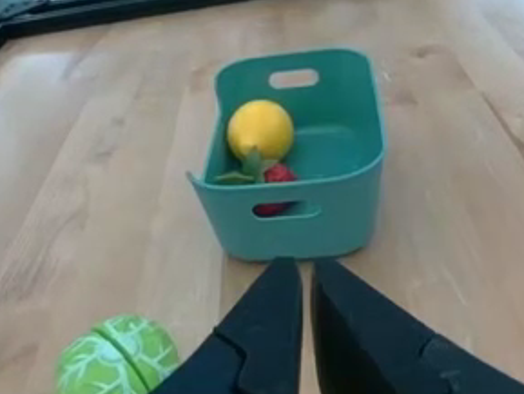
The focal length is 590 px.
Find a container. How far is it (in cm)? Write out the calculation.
Location: (320, 82)
Edge pixels: (206, 160), (384, 150)
Size in pixels = √((384 − 206)² + (160 − 150)²) = 178 px
Actual size ≈ 11.5 cm
Distance from the camera = focal length × actual size / size in pixels = 590 × 11.5 / 178 = 38.1 cm
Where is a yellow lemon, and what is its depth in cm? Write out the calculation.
Location: (260, 128)
Edge pixels: (227, 130), (292, 130)
Size in pixels = 292 − 227 = 65 px
Actual size ≈ 4.3 cm
Distance from the camera = focal length × actual size / size in pixels = 590 × 4.3 / 65 = 39.0 cm
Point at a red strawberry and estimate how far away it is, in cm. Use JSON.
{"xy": [280, 207], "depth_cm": 30.2}
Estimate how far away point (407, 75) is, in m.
0.482
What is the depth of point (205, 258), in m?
0.338
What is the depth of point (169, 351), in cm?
24.8
